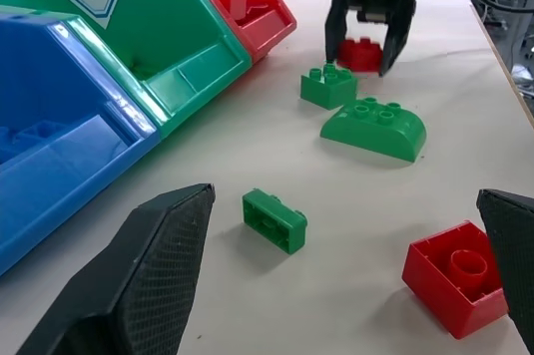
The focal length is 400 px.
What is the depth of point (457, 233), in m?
0.15
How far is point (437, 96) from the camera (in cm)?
32.4
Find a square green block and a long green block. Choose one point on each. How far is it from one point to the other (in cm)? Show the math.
Square green block: pixel (329, 88), depth ≈ 28.7 cm
Long green block: pixel (194, 64), depth ≈ 24.2 cm
Difference across the image ≈ 8.5 cm
Depth difference = 28.7 - 24.2 = 4.5 cm
Total distance = sqrt(difference across the image^2 + depth difference^2) = sqrt(8.5^2 + 4.5^2) = 9.6 cm
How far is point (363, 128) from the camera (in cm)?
24.4
